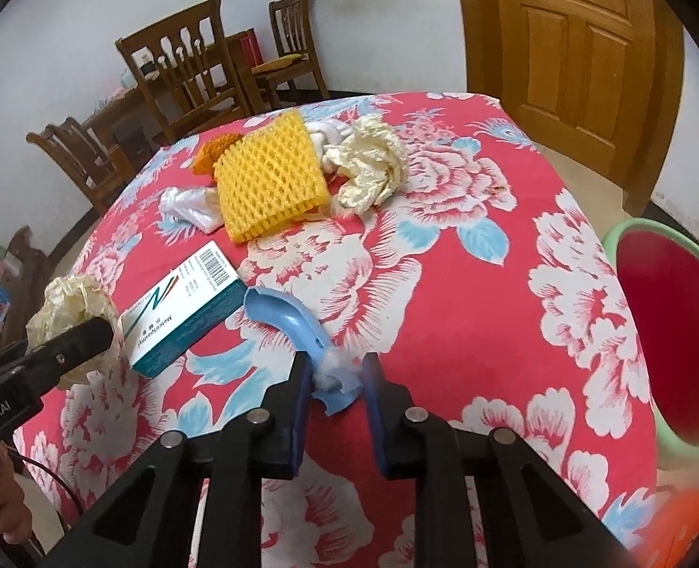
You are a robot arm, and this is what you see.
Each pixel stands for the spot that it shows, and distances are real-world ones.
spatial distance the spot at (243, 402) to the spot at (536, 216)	0.219 m
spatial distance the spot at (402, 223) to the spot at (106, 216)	0.430 m
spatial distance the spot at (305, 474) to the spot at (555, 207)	0.233 m
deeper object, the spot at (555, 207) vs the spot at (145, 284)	The spot at (145, 284)
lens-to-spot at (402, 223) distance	0.184 m
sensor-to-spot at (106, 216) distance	0.316 m
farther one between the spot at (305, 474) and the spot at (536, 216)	The spot at (536, 216)
